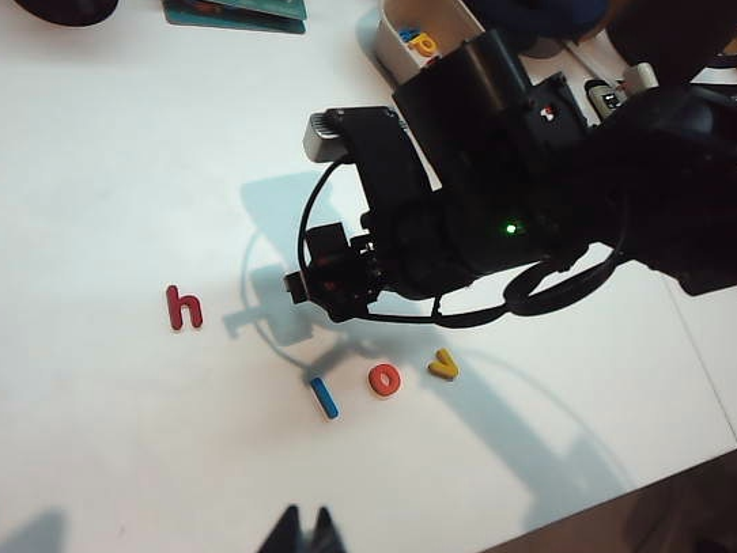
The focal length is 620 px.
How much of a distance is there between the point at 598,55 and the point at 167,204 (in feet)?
1.969

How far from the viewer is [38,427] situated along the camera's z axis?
14.63 inches

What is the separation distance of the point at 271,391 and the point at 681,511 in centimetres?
144.9

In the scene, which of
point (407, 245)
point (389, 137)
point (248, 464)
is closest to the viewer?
point (407, 245)

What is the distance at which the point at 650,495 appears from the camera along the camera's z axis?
1.494 m

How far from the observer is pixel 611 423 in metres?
0.556

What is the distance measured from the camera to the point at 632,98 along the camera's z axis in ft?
0.886

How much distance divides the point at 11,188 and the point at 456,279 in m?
0.307

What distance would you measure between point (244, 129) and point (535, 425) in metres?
0.350

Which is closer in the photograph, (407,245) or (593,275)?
(593,275)

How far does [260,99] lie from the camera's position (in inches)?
21.27

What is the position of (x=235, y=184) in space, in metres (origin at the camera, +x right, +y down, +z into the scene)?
(-0.106, -0.074, 0.496)

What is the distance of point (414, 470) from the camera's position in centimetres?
45.9

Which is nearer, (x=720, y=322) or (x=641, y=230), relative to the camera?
(x=641, y=230)

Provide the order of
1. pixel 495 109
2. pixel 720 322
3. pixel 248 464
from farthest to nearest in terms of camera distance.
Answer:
pixel 720 322, pixel 248 464, pixel 495 109

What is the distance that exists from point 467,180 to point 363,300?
11.3 cm

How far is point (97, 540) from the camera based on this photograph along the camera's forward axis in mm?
361

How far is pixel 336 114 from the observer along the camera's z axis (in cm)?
37.9

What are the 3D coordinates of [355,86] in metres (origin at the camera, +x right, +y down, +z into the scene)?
(-0.012, -0.183, 0.594)

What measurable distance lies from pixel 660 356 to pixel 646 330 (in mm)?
28

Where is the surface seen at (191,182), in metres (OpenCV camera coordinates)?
(-0.138, -0.073, 0.480)

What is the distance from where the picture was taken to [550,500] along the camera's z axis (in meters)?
0.497

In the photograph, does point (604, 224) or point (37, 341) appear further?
point (37, 341)
